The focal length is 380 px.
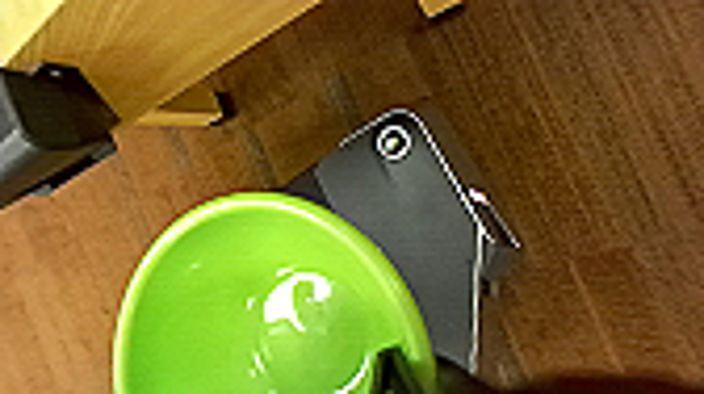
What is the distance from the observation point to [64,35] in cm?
21.4

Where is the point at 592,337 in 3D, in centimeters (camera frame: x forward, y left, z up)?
(83.7, -53.5, -31.2)

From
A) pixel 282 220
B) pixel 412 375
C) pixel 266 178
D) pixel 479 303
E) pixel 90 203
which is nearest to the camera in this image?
pixel 412 375

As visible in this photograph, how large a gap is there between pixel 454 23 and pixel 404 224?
1.621 ft

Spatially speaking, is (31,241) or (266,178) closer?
(266,178)

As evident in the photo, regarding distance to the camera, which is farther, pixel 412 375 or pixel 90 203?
pixel 90 203

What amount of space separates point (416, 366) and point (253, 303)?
86mm

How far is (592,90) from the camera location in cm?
75.8

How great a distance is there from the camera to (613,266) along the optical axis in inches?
31.30

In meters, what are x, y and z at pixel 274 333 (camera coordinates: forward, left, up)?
(0.172, 0.035, -0.062)

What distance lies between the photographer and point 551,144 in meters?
0.801

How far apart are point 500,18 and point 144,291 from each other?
873 millimetres

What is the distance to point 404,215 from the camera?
65.6cm

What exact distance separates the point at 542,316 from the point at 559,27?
24.78 inches

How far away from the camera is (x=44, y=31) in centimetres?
20.5

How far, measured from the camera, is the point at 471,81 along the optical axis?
845 millimetres

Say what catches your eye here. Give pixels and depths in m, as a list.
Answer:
- bright green bowl (261, 303): 0.173 m

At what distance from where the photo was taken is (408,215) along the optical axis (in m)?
0.652
